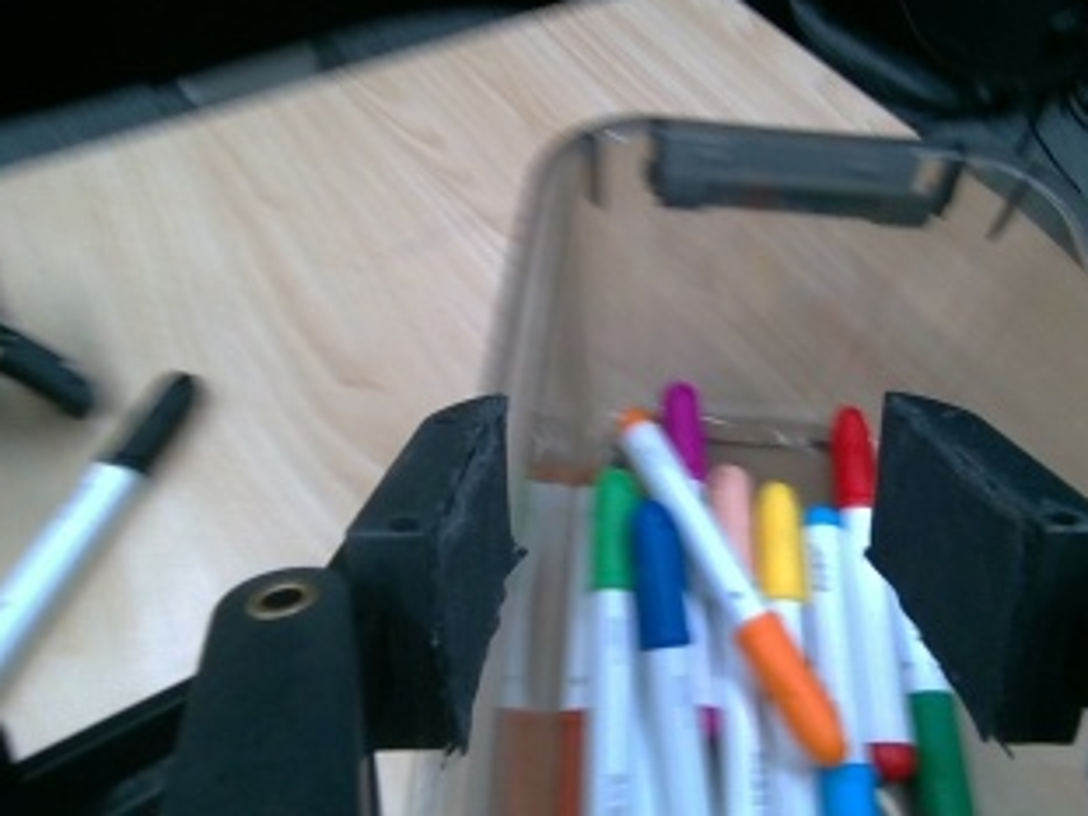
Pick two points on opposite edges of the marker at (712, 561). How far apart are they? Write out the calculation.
Physical size ≈ 13.1 cm
Edge pixels: (623, 419), (838, 760)
Size in pixels = √((838 - 623)² + (760 - 419)²) = 403 px
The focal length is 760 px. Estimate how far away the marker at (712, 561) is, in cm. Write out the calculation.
Distance = focal length × physical size / size in pixels = 760 × 13.1 / 403 = 24.7 cm
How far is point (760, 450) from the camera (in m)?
0.315
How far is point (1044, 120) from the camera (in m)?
1.558
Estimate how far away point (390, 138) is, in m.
0.416
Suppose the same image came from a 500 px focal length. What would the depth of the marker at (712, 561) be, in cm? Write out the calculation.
Distance = focal length × physical size / size in pixels = 500 × 13.1 / 403 = 16.3 cm
